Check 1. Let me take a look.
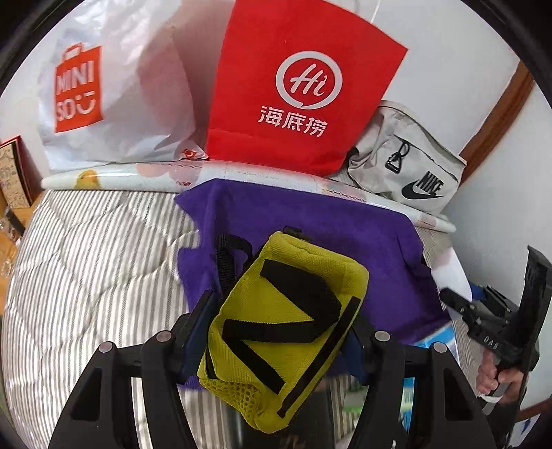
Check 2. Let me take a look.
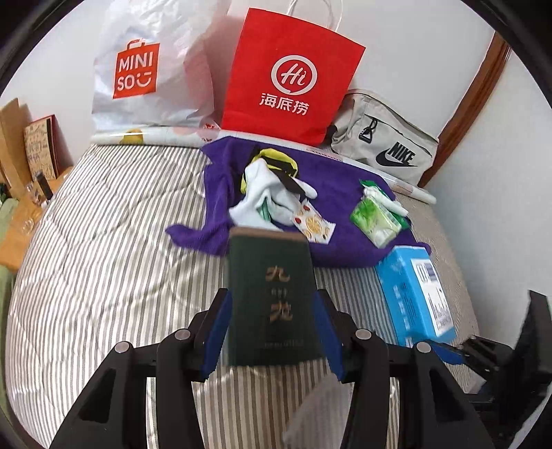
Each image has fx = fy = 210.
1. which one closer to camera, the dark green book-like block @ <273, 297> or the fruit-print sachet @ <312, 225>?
the dark green book-like block
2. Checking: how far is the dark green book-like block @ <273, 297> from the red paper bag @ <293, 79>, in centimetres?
37.3 centimetres
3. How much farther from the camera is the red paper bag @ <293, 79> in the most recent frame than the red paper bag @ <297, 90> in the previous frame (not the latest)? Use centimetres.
9.2 centimetres
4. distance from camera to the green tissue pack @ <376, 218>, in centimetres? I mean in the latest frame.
29.9 centimetres
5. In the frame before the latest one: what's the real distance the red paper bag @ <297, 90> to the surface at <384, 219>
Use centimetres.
23.8 centimetres
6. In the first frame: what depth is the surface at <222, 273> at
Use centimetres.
12.9 centimetres
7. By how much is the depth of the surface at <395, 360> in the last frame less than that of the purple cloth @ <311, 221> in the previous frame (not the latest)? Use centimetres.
21.5 centimetres
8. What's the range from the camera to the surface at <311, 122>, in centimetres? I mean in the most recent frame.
39.1 centimetres
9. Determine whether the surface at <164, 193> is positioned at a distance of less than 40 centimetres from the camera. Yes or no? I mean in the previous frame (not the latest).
yes
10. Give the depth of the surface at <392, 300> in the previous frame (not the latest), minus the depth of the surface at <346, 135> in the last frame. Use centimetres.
-17.0 centimetres
